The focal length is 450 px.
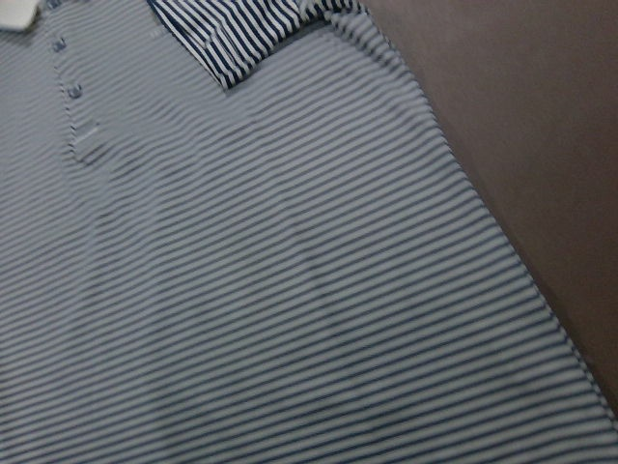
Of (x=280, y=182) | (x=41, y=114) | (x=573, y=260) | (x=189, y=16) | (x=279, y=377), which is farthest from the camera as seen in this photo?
(x=41, y=114)

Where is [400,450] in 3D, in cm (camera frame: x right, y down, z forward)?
(5.2, 12.7, 25.7)

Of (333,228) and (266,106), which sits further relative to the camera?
(266,106)

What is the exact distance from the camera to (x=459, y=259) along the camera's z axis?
0.865ft

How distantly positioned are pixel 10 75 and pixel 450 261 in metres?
0.442

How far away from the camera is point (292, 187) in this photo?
0.310 meters

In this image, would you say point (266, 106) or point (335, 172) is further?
point (266, 106)

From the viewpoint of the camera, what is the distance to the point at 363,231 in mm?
287

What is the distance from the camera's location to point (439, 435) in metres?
0.251

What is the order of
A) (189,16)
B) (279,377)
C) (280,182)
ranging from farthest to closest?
1. (189,16)
2. (280,182)
3. (279,377)

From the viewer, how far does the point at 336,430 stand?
10.72 inches

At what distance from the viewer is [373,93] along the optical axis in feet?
0.990

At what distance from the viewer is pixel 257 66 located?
0.341 meters

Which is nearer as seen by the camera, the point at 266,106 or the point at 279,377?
the point at 279,377

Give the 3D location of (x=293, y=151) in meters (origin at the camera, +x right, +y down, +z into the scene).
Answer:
(-0.012, -0.056, 0.315)

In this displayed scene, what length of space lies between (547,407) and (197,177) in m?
0.270

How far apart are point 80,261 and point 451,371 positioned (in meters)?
0.290

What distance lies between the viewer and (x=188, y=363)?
12.33 inches

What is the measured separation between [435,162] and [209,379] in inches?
8.18

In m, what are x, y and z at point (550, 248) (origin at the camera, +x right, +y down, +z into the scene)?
(0.135, 0.010, 0.250)

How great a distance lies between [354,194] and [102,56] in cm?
27.0

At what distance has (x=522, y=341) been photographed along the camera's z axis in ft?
0.800
